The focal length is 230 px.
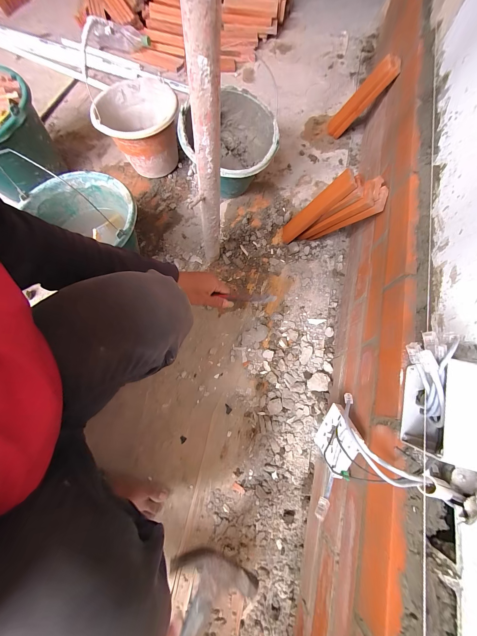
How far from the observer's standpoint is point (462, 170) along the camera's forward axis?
38.2cm

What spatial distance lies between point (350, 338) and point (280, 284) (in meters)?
0.242

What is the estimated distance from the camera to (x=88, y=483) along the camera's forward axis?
30.0 centimetres

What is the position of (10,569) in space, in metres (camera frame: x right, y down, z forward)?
(-0.207, 0.228, 0.210)

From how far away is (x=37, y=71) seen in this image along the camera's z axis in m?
1.013

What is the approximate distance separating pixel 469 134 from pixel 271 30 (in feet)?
3.708

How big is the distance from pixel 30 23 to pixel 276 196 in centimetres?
155.8

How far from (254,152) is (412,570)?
0.958 meters

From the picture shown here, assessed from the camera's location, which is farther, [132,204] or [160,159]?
[160,159]

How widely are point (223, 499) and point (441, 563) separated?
0.388 metres

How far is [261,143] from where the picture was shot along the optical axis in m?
0.704

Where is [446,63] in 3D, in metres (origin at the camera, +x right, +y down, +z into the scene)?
(0.462, -0.566, 0.515)

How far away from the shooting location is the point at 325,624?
0.367 meters

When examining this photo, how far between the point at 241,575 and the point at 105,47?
179.0cm

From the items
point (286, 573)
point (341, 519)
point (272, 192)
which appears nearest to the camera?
point (341, 519)

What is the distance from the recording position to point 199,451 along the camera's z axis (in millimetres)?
548

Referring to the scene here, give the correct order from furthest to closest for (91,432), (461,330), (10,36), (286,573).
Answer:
(10,36) → (91,432) → (286,573) → (461,330)

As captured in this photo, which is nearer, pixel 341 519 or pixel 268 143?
pixel 341 519

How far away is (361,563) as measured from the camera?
0.322 metres

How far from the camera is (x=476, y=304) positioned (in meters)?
0.297

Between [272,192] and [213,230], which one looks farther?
[272,192]

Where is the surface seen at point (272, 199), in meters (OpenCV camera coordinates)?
(0.113, -0.395, 0.774)

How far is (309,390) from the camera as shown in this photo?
1.884ft
